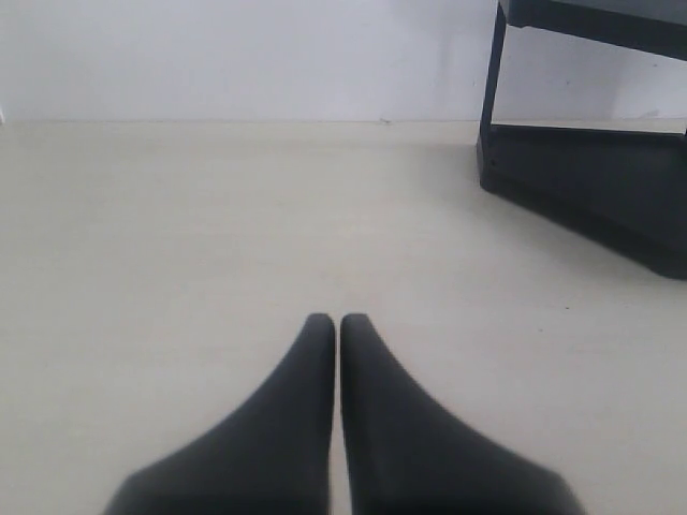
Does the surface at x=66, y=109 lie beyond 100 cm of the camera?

No.

